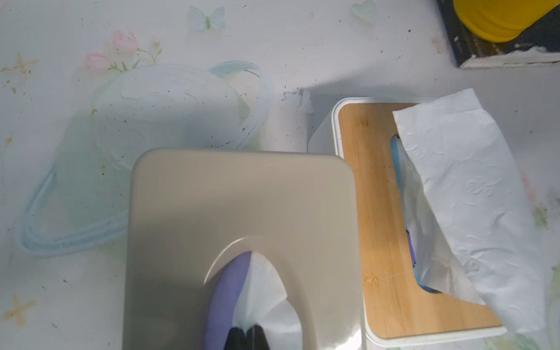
Input: Can you tell how far pixel <167, 304> is from the camera? Measure in centimetres. No need to be exact. Leave out the unit.
Output: 10
Input: Length of the straight line joining pixel <167, 304> and pixel <328, 239>? Measure in centimetres. No need to be exact. Leave out the unit.
Output: 8
Input: Pixel <328, 239> or pixel <79, 106>, which one's closer?
Output: pixel <328, 239>
Input: Report the depth value at pixel <330, 69>. Measure in centimetres. No need to be exact. Leave out the unit.
Output: 31
Input: What's the camera depth reading for pixel <72, 348>? Measure in centimetres. No need to be exact. Leave out the unit.
Output: 18
Input: What's the camera-distance offset of pixel <100, 53> beyond pixel <67, 268>? Measure in centimetres. No need to be exact. Leave out the unit.
Output: 6
Input: Tell me how far it is between pixel <79, 106> and pixel <67, 268>. Measure in centimetres. No need to be exact. Leave out the unit.
Output: 15
